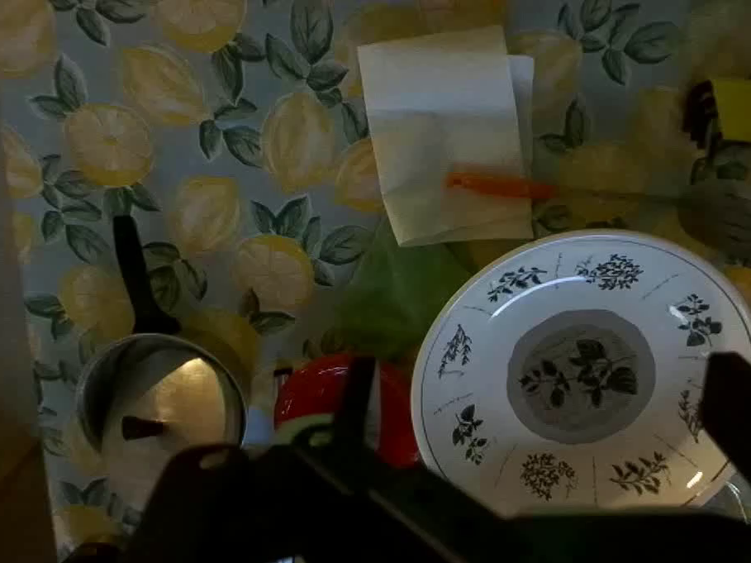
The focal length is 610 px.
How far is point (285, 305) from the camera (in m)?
0.60
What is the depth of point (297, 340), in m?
0.62
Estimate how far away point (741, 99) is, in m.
0.53
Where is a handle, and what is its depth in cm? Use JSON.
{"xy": [153, 321], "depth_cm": 56.5}
